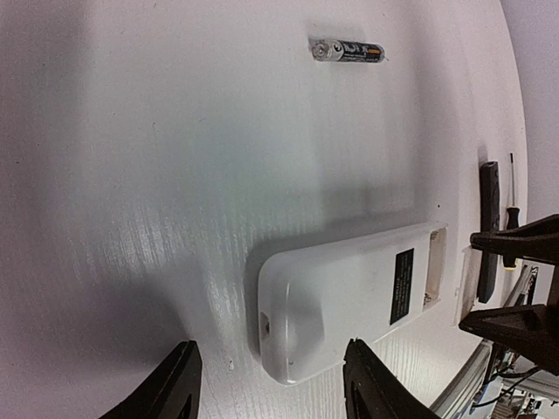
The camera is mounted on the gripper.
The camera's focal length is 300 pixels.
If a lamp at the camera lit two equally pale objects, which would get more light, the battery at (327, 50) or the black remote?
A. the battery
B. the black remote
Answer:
A. the battery
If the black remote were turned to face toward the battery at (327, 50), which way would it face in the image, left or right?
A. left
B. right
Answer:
A. left
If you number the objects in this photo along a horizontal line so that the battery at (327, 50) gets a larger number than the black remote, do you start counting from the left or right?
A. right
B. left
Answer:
A. right
